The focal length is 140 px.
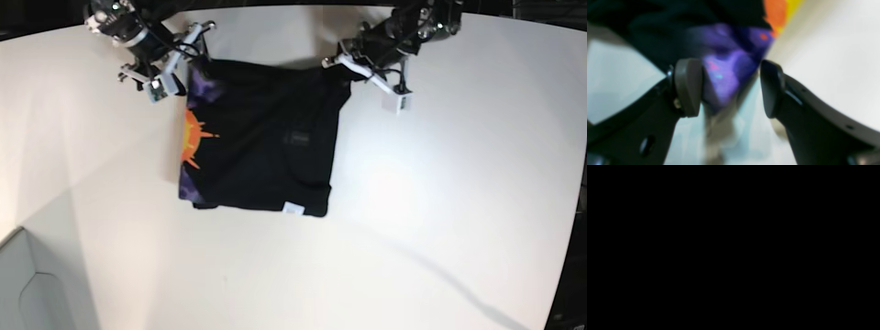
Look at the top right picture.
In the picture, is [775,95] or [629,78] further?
[629,78]

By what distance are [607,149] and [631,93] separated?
113 millimetres

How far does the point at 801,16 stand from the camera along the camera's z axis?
0.386 ft

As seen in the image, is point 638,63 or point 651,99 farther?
point 638,63

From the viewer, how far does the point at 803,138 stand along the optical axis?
0.070 meters

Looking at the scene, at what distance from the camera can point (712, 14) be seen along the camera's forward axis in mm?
129

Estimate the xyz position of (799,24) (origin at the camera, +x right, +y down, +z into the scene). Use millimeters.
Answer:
(56, -50, 117)

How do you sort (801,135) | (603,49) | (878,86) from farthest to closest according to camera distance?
(603,49) → (878,86) → (801,135)

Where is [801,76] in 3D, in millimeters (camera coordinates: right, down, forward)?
(56, -5, 114)

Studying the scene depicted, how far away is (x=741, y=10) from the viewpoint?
0.122m

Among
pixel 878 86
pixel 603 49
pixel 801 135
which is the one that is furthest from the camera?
pixel 603 49

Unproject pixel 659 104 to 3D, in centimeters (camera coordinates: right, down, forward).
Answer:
(-4.0, 1.2, 7.3)

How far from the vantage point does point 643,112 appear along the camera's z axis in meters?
0.062

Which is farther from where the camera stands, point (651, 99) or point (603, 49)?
point (603, 49)

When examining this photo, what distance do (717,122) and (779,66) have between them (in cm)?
7.4

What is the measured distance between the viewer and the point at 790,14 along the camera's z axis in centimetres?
11.8

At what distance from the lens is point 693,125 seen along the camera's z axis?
126 millimetres

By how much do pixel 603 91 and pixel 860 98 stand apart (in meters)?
0.240

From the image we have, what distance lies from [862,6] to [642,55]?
20.1cm

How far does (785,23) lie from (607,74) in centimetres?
18.7

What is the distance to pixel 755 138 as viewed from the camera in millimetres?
117

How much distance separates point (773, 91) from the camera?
8.7 cm
